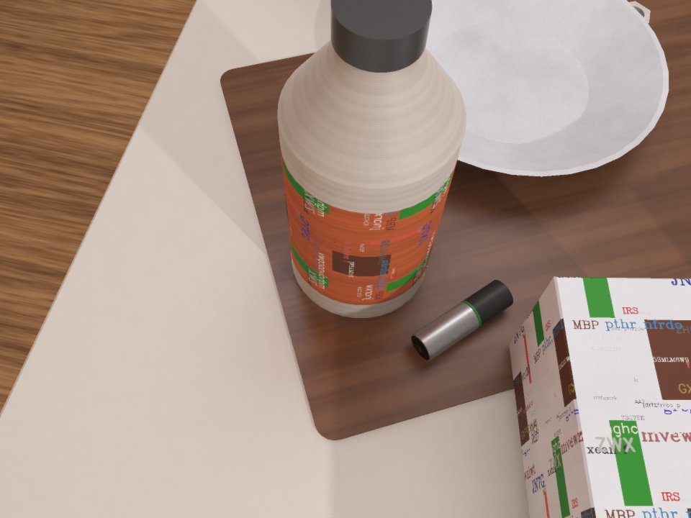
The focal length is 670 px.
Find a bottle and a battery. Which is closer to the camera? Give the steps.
Bottle: at (368, 157), depth ≈ 21.8 cm
Battery: at (461, 319), depth ≈ 30.3 cm
Compare the depths: 21.8 < 30.3
Answer: bottle
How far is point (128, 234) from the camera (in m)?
0.338
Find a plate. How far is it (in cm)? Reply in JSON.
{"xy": [550, 80], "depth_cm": 38.7}
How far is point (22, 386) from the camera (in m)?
0.299
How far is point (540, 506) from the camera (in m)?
0.261
